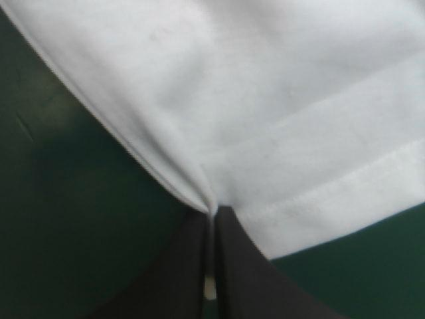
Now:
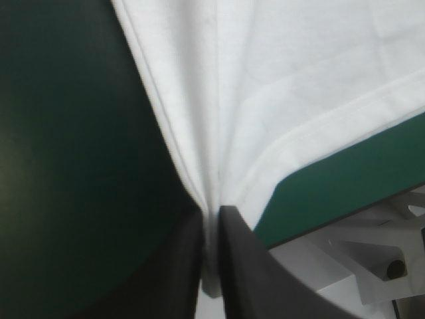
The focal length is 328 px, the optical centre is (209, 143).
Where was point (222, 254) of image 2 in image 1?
on the gripper
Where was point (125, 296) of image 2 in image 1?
on the gripper
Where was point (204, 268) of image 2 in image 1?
on the gripper
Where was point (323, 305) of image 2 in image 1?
on the gripper
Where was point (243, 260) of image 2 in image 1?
on the gripper
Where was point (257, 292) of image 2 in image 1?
on the gripper
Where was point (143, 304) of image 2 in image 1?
on the gripper
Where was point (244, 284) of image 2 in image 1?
on the gripper
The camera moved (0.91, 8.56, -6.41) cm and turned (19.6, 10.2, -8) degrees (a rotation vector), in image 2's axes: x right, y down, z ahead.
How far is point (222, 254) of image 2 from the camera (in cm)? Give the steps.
Match in image 1: it moves with the camera, so can't triangulate
Estimated depth ≈ 10.1 cm
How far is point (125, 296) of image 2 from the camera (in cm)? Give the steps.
Match in image 1: it moves with the camera, so can't triangulate
Estimated depth ≈ 6.5 cm
